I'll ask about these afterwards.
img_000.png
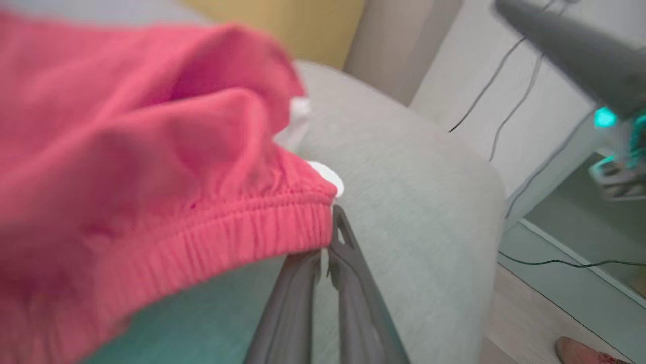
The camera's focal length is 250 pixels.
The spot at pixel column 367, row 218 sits 20.1 cm from the camera.
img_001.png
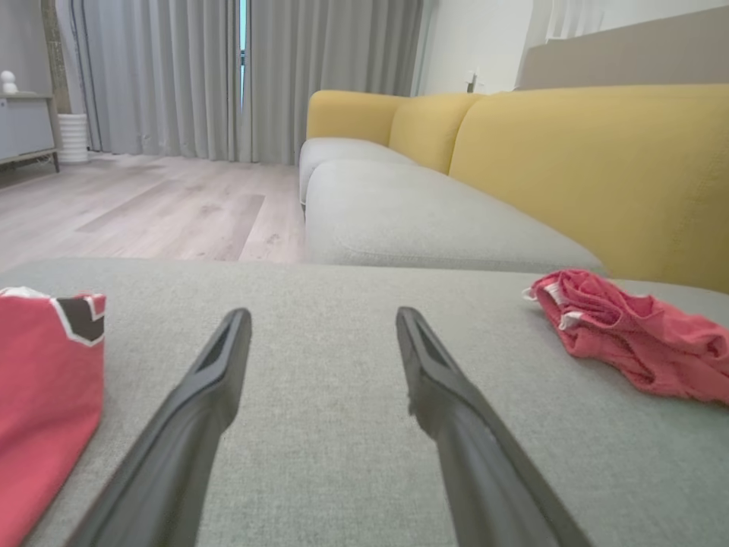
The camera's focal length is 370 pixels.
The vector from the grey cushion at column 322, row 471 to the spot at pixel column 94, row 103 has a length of 405.4 cm.
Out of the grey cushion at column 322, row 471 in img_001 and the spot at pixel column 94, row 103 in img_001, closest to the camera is the grey cushion at column 322, row 471 in img_001.
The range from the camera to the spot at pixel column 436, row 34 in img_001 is 291.5 cm.
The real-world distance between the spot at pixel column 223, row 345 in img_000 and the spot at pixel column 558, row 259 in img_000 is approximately 114.4 cm.
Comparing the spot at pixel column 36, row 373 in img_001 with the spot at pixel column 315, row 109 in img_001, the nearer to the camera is the spot at pixel column 36, row 373 in img_001.
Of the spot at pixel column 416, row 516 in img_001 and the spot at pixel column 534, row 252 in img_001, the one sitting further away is the spot at pixel column 534, row 252 in img_001.
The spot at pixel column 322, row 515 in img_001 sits 17.6 cm from the camera.
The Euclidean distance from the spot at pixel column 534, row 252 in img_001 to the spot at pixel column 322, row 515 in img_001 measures 68.0 cm.
